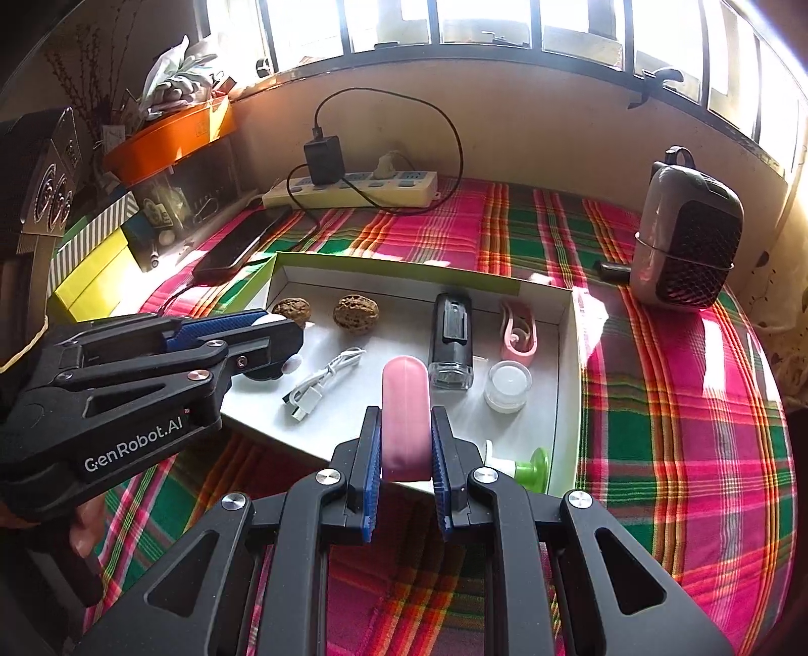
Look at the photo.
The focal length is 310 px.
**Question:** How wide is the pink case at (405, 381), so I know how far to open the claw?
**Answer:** 17 mm.

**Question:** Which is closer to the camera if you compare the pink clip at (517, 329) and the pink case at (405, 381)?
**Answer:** The pink case.

